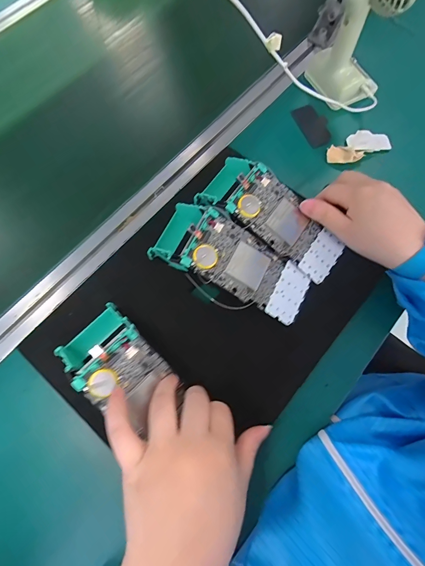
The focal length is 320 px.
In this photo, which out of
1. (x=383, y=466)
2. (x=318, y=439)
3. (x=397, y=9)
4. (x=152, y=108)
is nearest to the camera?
(x=383, y=466)

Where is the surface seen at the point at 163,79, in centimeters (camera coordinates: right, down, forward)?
(-8.8, -36.3, 56.2)

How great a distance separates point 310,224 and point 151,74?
422 mm

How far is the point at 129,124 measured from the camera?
59.6cm

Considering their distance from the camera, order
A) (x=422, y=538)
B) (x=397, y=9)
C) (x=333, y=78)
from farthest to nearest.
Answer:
1. (x=333, y=78)
2. (x=397, y=9)
3. (x=422, y=538)

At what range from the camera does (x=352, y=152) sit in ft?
1.34

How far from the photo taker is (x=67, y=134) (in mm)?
593

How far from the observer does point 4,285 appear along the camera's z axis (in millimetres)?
550

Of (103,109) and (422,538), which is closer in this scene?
(422,538)

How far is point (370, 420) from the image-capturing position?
308mm

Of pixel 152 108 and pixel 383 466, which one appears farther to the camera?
pixel 152 108

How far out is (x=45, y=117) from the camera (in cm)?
57.6

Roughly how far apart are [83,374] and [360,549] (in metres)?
0.25

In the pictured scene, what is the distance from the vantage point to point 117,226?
405mm

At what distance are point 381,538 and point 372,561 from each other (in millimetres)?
19

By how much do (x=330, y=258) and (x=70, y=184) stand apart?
1.678 ft

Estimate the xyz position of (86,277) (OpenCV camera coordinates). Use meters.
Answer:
(-0.145, -0.007, 0.362)

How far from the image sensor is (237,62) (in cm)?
46.8

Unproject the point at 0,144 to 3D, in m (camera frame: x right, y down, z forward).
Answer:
(-0.378, -0.247, 0.563)

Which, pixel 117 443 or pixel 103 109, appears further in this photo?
pixel 103 109

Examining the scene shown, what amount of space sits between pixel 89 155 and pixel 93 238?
0.29 metres

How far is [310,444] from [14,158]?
2.142ft

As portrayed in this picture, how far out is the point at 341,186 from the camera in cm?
33.0
